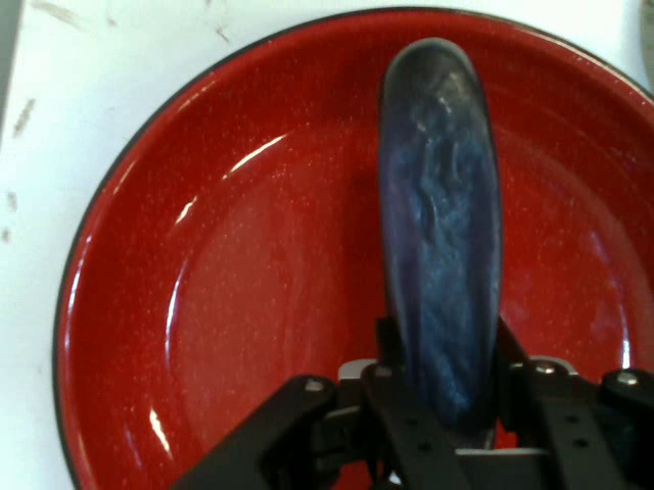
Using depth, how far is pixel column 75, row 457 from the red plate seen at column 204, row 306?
71 mm
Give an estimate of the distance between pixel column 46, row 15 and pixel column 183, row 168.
117 mm
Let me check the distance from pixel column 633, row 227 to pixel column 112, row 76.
228 mm
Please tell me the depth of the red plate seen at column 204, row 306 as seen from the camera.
252 mm
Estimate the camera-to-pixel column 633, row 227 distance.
232 mm
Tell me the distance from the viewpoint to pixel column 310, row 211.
256 mm
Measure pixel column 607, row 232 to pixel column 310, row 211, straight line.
116 mm
